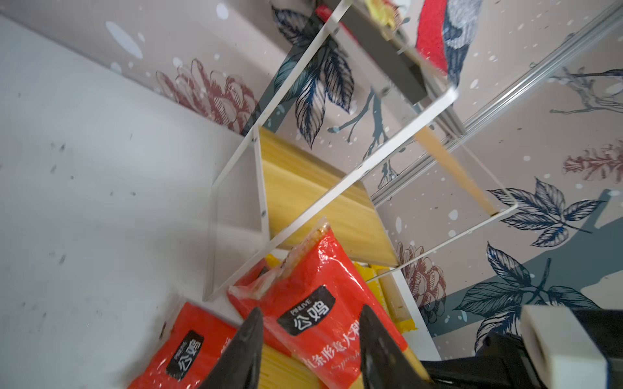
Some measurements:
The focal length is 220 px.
Does the red pack at column 310, row 296 lie closer than 8 centimetres to the tips of the claw? Return a boolean.

True

